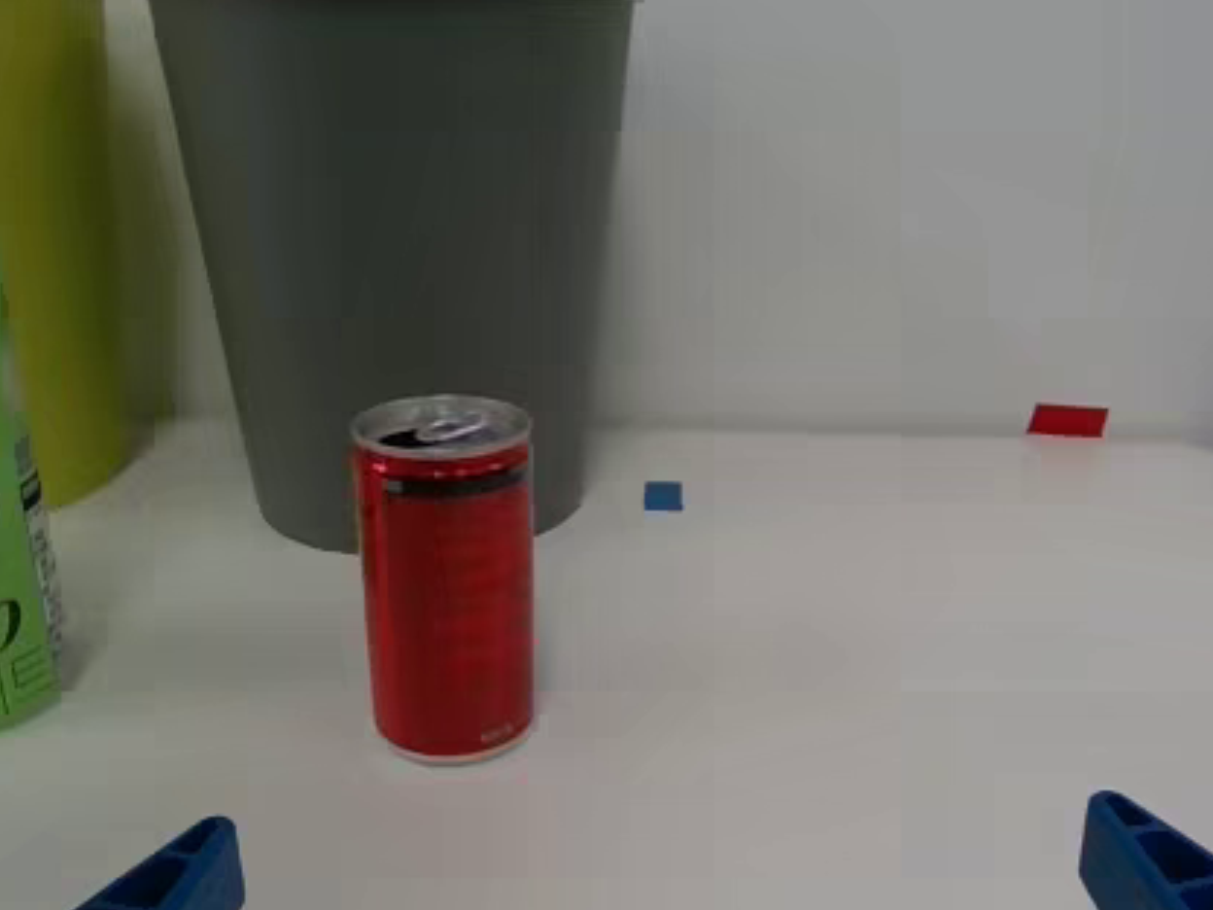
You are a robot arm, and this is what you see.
Input: If I poke the green bottle at (13, 599) on its right side, will it slide toward the centre of the photo?
Output: no
Input: Would a gripper entering from the left border of the photo reach the gray bin at (354, 196) sooner than one entering from the right border?
Output: yes
